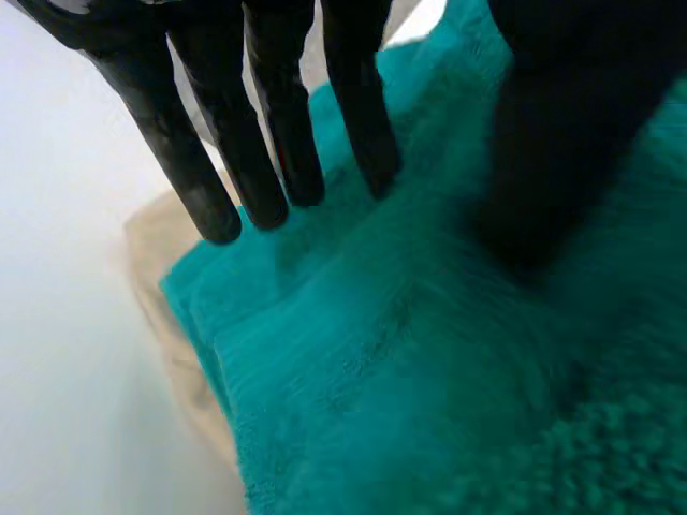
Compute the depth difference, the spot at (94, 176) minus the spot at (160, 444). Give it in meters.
Approx. 0.106 m.

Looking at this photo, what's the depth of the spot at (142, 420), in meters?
Approx. 0.244 m.

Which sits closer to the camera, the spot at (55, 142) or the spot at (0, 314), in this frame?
The spot at (0, 314).

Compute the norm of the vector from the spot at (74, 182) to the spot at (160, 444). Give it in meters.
Approx. 0.216 m.

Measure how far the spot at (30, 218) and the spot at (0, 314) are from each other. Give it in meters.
Approx. 0.078 m.

